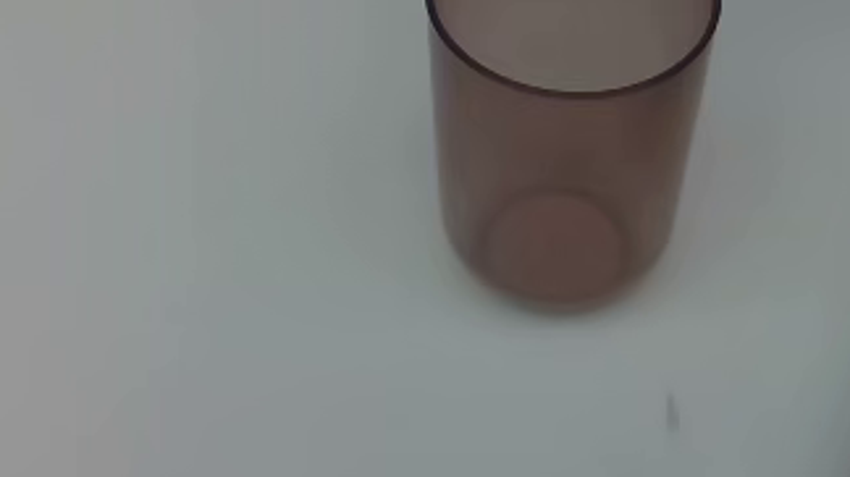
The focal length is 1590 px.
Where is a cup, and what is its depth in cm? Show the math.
Position in the image: (573, 6)
Opposite edges: (436, 102), (696, 102)
Apparent size = 696 - 436 = 260 px
Actual size ~ 6.2 cm
Depth = focal length * actual size / apparent size = 1590 * 6.2 / 260 = 37.9 cm
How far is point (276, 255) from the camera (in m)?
0.444
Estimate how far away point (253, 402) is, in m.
0.417
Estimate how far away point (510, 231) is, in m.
0.406
